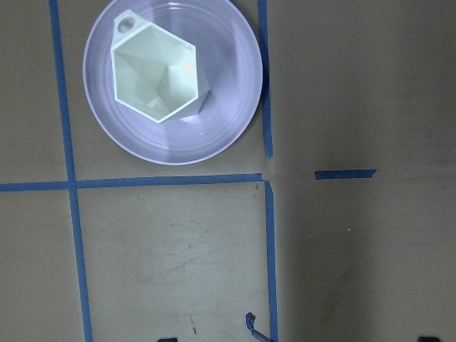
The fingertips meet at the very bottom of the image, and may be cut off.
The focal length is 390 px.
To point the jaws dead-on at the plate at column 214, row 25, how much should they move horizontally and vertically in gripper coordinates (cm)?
left by 7.5 centimetres, up by 22.7 centimetres

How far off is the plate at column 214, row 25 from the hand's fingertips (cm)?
38.5 centimetres

